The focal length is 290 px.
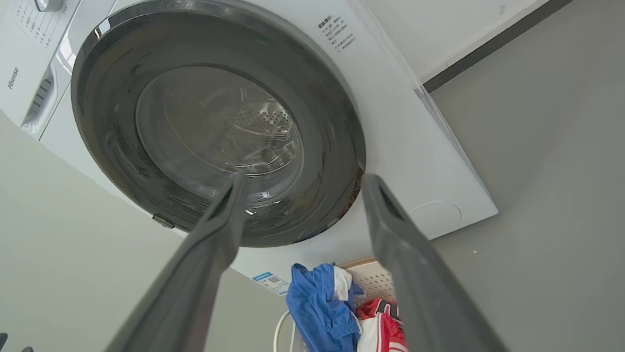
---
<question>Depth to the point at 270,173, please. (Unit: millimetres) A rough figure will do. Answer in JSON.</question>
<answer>{"result_mm": 588}</answer>
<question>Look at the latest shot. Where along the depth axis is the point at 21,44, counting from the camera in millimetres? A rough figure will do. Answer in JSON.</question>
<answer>{"result_mm": 418}</answer>
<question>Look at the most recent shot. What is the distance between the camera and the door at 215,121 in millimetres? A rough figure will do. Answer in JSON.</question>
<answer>{"result_mm": 516}</answer>
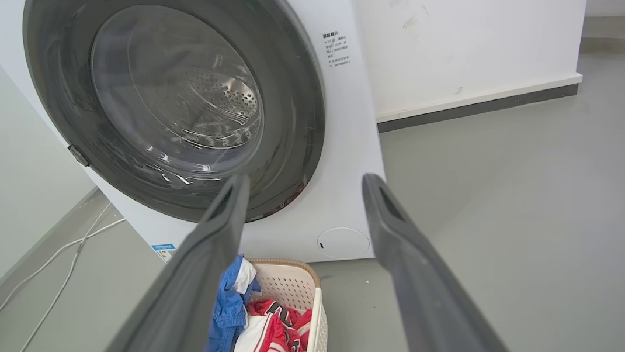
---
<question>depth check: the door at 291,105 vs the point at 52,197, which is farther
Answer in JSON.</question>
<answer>{"result": "point at 52,197"}</answer>
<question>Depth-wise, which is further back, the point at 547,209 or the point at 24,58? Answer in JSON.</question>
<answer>{"result": "point at 547,209"}</answer>
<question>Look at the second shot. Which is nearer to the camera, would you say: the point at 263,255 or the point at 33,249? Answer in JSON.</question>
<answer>{"result": "point at 263,255"}</answer>
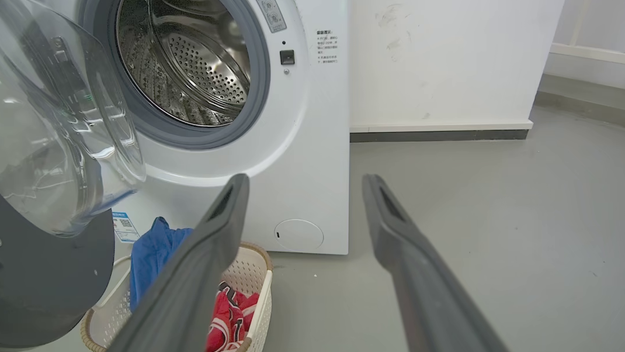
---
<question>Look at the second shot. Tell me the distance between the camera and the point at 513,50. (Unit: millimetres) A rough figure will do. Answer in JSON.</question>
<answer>{"result_mm": 913}</answer>
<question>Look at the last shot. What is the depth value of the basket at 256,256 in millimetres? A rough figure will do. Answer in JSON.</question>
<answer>{"result_mm": 574}</answer>
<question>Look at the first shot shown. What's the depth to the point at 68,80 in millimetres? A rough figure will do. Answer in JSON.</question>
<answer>{"result_mm": 449}</answer>
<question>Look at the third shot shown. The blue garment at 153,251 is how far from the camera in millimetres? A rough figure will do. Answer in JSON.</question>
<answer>{"result_mm": 574}</answer>
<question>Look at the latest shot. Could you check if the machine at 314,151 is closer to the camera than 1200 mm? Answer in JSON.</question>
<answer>{"result": true}</answer>
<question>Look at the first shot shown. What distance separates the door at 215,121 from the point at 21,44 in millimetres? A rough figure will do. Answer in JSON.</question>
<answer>{"result_mm": 324}</answer>
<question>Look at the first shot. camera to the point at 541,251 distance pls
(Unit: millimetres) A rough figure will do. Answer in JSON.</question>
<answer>{"result_mm": 517}</answer>
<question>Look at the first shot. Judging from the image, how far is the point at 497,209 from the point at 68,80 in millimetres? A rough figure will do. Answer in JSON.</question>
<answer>{"result_mm": 842}</answer>
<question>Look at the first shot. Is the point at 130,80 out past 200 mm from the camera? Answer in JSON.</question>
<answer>{"result": true}</answer>
